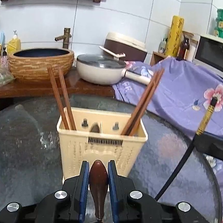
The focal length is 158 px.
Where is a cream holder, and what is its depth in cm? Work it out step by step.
Location: (102, 146)
Edges: (59, 143), (147, 139)
Size in the image = sqrt((147 - 59)^2 + (143 - 139)^2) = 88 px
Real size ≈ 13.9 cm
Depth = focal length * real size / size in the image = 158 * 13.9 / 88 = 25.0 cm
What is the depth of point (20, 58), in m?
0.647
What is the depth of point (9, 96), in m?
0.681
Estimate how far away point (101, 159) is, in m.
0.263
